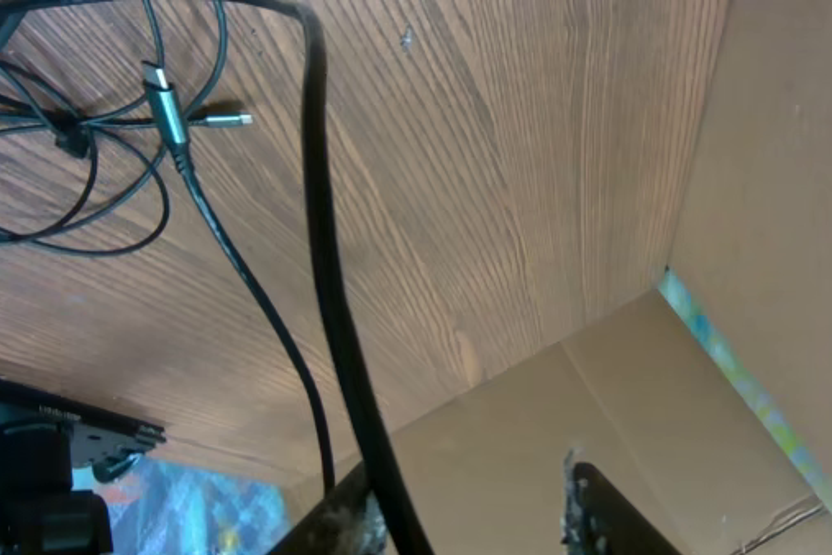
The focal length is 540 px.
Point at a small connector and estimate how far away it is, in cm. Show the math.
Location: (161, 96)
Edges: (150, 64), (181, 150)
Span in the image = √((181 - 150)² + (150 - 64)²) = 91 px
True span ≈ 5.8 cm
Depth = focal length · true span / span in the image = 540 · 5.8 / 91 = 34.4 cm
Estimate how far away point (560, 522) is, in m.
0.881
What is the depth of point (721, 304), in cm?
85.2
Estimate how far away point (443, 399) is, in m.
0.980
